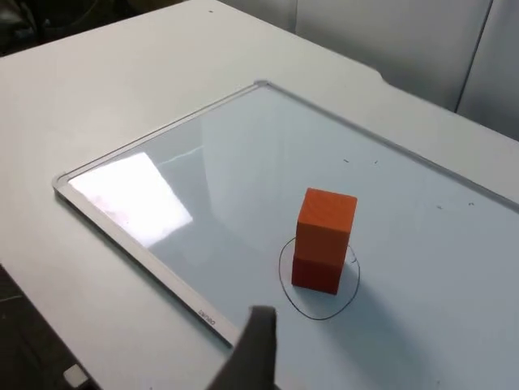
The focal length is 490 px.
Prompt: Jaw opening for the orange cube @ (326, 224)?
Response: Probably around 4.8 cm.

